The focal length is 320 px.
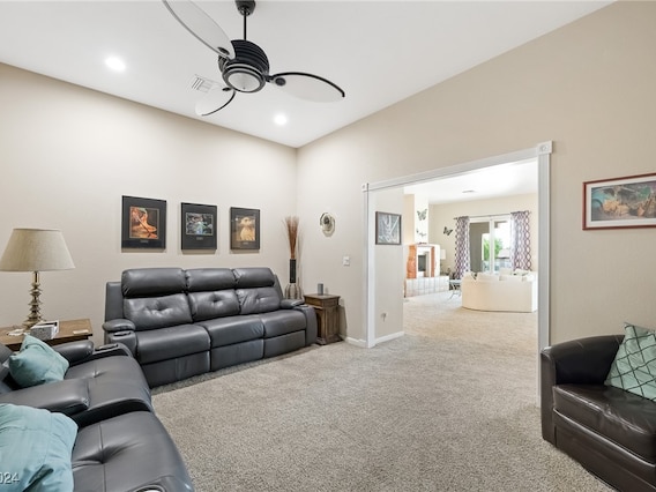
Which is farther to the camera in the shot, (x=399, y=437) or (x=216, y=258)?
(x=216, y=258)

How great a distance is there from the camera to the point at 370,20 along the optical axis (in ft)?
8.17

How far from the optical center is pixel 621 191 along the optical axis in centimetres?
230

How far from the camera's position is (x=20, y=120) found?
10.3 ft

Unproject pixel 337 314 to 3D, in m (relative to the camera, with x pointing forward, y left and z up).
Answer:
(4.67, -0.14, -1.01)

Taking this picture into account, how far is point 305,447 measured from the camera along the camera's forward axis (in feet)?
7.04

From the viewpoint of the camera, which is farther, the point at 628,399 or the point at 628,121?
the point at 628,121

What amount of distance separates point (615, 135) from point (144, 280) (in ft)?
14.8

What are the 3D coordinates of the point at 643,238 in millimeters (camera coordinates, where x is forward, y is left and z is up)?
(2232, -2178, 53)

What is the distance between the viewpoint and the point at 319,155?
5.08 metres

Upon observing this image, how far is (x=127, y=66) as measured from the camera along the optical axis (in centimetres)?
307

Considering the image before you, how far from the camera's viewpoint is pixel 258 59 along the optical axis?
213 centimetres

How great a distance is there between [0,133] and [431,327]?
604 centimetres

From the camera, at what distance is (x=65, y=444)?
4.07 ft

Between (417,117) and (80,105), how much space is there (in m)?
3.76

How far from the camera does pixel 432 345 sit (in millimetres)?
4409

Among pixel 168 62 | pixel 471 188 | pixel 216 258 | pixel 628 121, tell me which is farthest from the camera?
pixel 471 188

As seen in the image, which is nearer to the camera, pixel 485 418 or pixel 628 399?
pixel 628 399

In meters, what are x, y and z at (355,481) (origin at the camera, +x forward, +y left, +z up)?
(1.84, -0.15, -1.35)

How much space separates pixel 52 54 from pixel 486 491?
15.5 feet

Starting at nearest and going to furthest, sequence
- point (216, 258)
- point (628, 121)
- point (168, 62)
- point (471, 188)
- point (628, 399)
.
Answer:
point (628, 399), point (628, 121), point (168, 62), point (216, 258), point (471, 188)

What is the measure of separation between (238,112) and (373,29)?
2163mm

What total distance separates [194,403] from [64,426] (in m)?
1.55
